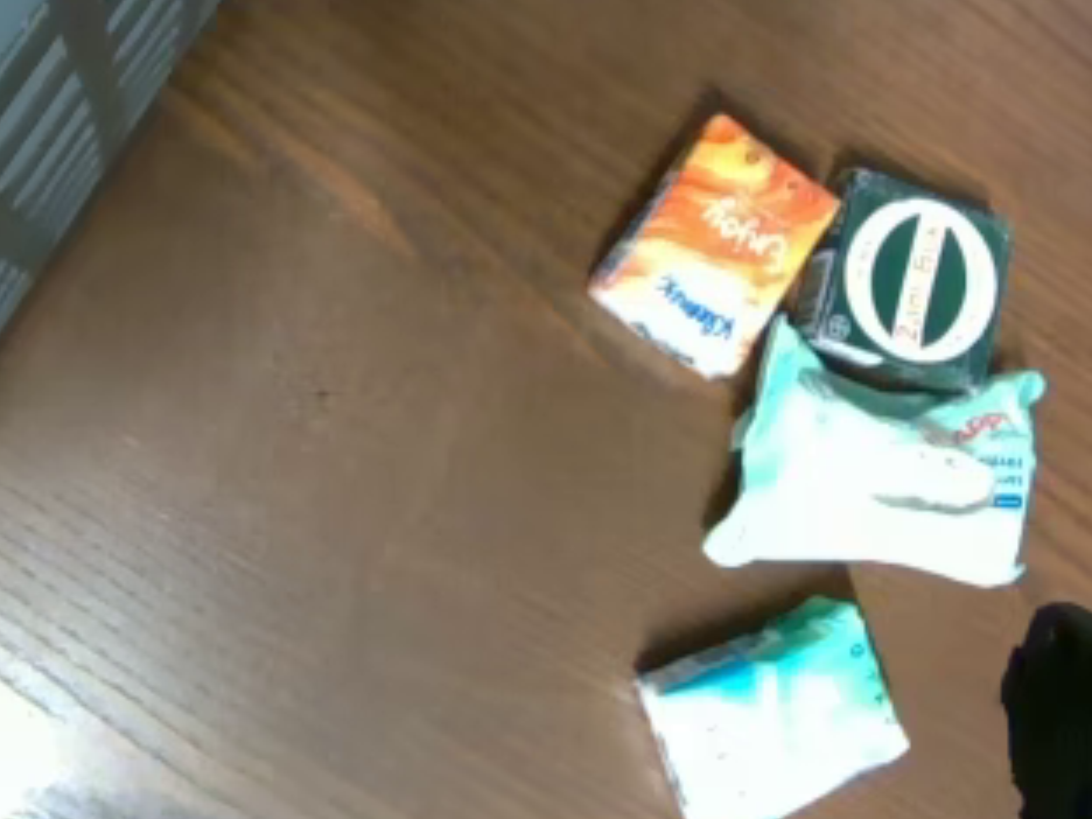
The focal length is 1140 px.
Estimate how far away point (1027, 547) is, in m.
0.408
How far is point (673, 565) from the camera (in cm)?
38.6
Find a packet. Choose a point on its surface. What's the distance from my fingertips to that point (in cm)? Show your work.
Where the fingertips would meet: pixel (439, 673), depth: about 9.5 cm
Packet: pixel (887, 474), depth: about 36.5 cm
Ahead = object depth - fingertip depth = 36.5 - 9.5 = 27.0 cm
Right of the fingertips: about 14.1 cm
Down from the fingertips: about 3.1 cm
Straight-line distance = sqrt(ahead^2 + right^2 + down^2) = sqrt(27.0^2 + 14.1^2 + 3.1^2) = 30.6 cm
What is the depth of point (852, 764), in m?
0.357
